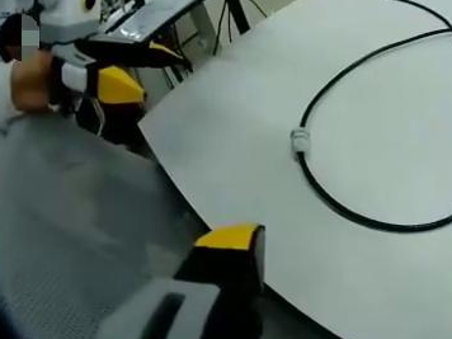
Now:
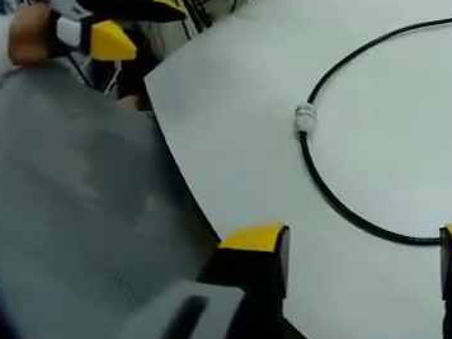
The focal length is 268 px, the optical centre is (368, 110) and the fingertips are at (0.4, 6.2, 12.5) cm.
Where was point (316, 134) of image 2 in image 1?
[312, 153]
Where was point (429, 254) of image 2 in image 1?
[428, 238]
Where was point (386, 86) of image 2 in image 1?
[368, 104]
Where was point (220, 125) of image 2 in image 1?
[221, 158]
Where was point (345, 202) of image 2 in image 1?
[349, 207]
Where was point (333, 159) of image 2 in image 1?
[332, 172]
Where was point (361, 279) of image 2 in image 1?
[373, 270]
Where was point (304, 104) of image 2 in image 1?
[297, 128]
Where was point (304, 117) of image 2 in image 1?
[299, 139]
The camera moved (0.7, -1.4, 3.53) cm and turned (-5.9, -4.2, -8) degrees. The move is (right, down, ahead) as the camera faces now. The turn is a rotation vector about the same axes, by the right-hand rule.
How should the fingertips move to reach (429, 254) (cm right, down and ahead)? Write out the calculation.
Same point in image 1: (428, 238)
Lens distortion: too large to triangulate
Depth: about 18.2 cm
Right of the camera: about 4.7 cm
Down from the camera: about 11.2 cm
Offset = (right, down, depth) - fingertips = (4.7, 11.2, 18.2) - (0.4, 6.2, 12.5) = (4.3, 5.0, 5.7) cm
Would the fingertips close on that exact spot? no
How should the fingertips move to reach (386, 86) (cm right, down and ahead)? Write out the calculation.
Same point in image 1: (368, 104)
Lens distortion: small
Corrected for the turn = (368, 104) rotated by (5.9, 4.2, 8) degrees = (390, 78)
Parallax in y = 78 - 86 = -8 px, too small to triangulate
Depth: about 30.1 cm
Right of the camera = (x - centre x) * depth / focal length = (386 - 368) * 30.1 / 268 = 2.0 cm
Down from the camera = (y - centre y) * depth / focal length = (86 - 110) * 30.1 / 268 = -2.7 cm
Offset = (right, down, depth) - fingertips = (2.0, -2.7, 30.1) - (0.4, 6.2, 12.5) = (1.6, -8.9, 17.6) cm
Would the fingertips close on that exact spot? no
